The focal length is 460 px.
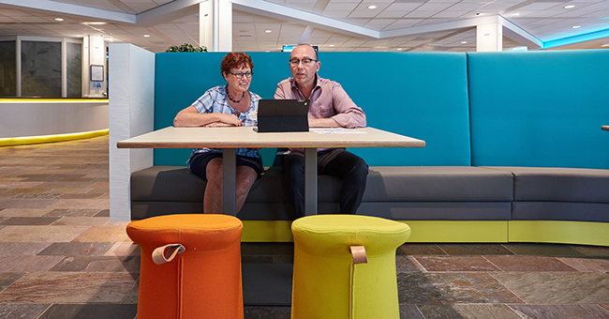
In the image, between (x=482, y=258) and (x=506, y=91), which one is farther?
(x=506, y=91)

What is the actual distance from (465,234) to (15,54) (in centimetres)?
1585

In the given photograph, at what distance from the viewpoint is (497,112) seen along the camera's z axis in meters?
3.19

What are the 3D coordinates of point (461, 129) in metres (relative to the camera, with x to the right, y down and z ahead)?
(1.09, -0.21, 3.19)

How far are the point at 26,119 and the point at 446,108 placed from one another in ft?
29.4

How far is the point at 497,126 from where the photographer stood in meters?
3.19

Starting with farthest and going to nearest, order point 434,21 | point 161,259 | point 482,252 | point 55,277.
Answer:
point 434,21 > point 482,252 > point 55,277 > point 161,259

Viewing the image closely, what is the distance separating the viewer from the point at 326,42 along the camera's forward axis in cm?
1450

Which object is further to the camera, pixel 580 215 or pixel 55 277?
pixel 580 215

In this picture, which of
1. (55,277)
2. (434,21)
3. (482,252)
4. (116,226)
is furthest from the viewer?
(434,21)

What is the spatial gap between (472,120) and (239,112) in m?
1.66

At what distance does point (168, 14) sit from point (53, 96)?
6786mm

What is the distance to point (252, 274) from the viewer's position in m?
2.18

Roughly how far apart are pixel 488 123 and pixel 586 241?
3.16 ft

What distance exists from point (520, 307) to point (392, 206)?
0.91 meters

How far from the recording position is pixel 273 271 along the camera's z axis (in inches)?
87.4

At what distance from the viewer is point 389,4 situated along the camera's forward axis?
973 cm

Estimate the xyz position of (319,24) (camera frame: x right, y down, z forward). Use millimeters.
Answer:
(375, -3265, 11133)

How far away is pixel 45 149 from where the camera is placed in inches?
340

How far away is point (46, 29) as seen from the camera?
13219 mm

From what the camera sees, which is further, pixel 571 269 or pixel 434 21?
pixel 434 21

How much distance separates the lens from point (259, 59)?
3.18 meters

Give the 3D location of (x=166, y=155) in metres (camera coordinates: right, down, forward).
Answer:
(-0.94, -0.03, 3.11)
